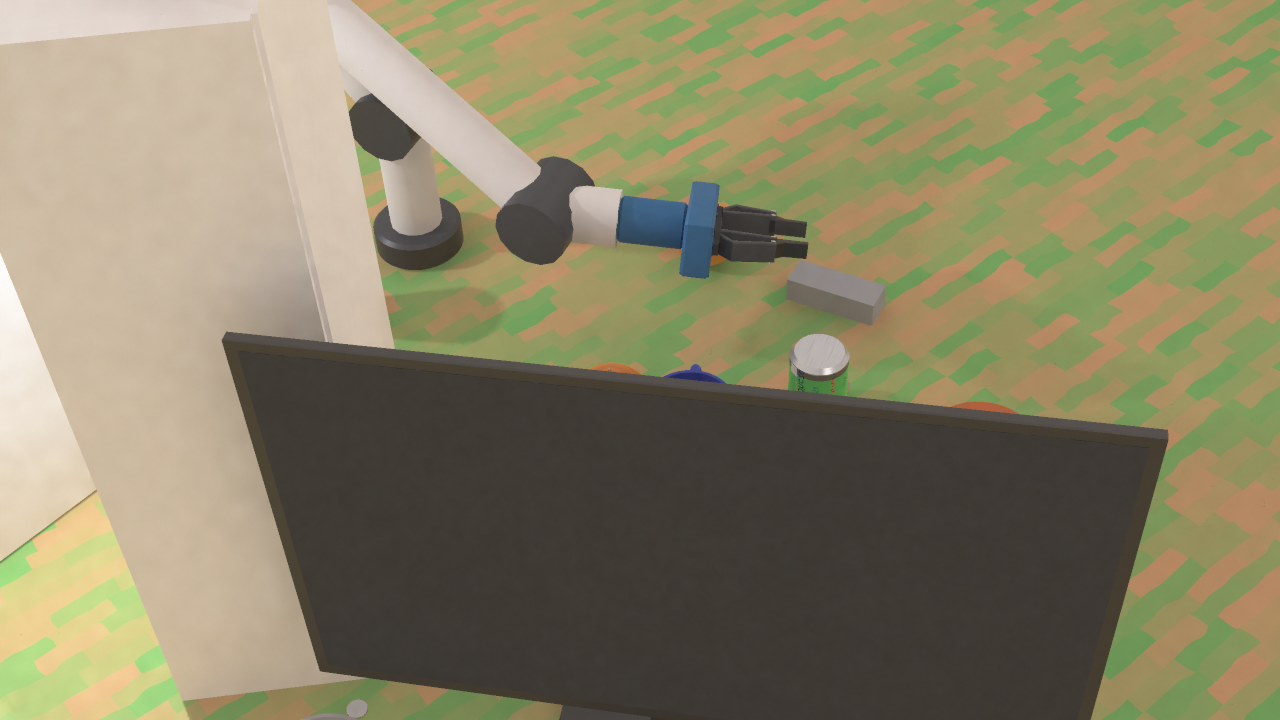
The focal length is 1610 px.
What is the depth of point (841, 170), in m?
1.83
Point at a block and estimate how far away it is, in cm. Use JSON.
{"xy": [836, 292], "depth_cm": 164.2}
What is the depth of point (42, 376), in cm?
140.5
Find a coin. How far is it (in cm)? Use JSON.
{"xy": [357, 709], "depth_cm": 132.9}
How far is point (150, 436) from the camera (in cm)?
113.0
